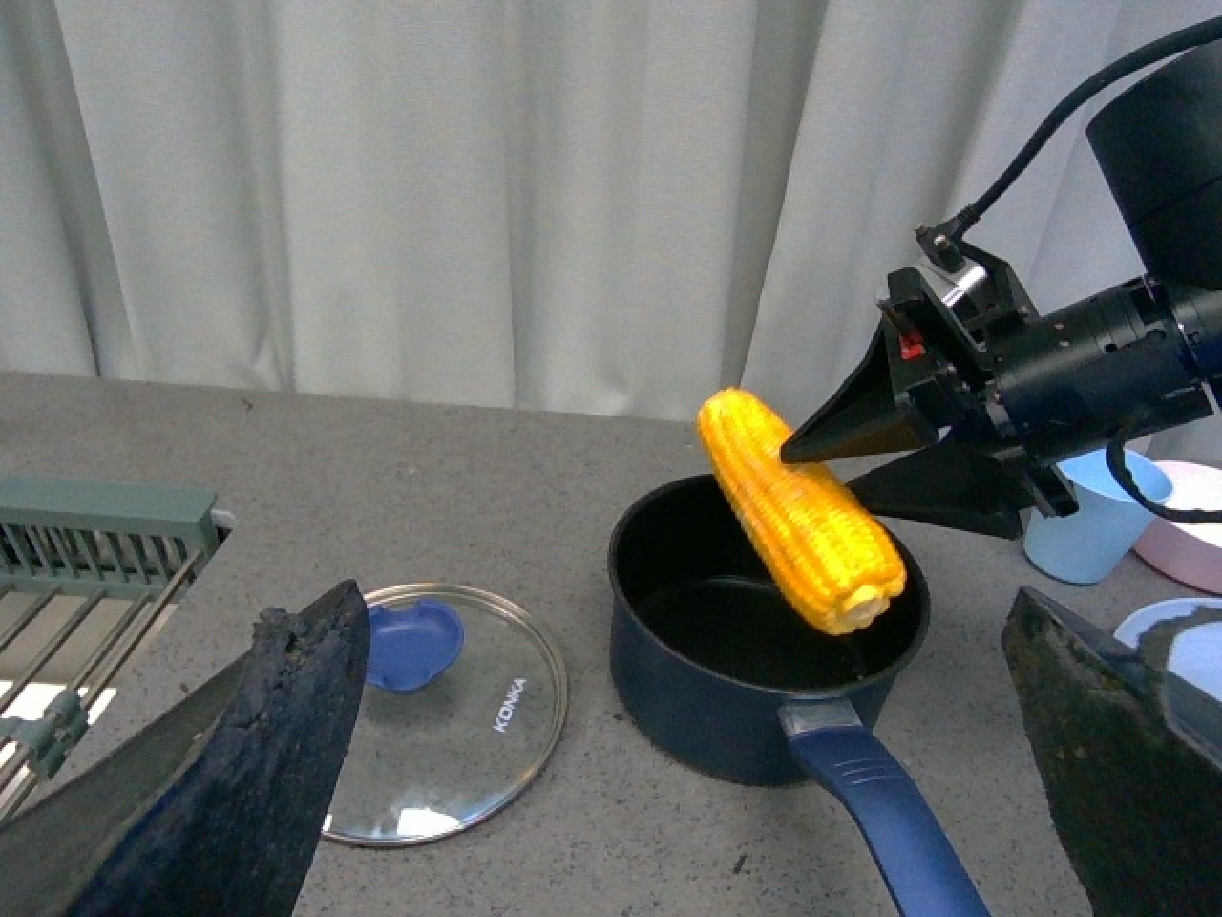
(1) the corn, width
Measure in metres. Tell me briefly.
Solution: Probably around 0.046 meters.
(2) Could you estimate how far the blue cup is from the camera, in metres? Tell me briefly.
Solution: Roughly 0.530 meters from the viewpoint.
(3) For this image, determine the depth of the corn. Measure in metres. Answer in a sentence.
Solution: I'd estimate 0.301 meters.
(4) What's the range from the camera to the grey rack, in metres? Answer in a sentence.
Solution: Its depth is about 0.573 meters.
